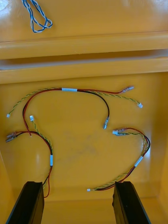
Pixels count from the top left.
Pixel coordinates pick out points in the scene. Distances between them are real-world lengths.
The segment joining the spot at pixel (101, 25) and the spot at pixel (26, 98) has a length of 151 mm.
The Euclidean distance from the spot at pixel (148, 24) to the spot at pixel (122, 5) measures 43 mm.
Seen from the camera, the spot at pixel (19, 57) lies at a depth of 160 mm.
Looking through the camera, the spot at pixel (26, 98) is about 244 mm away.
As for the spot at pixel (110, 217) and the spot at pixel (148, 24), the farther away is the spot at pixel (110, 217).
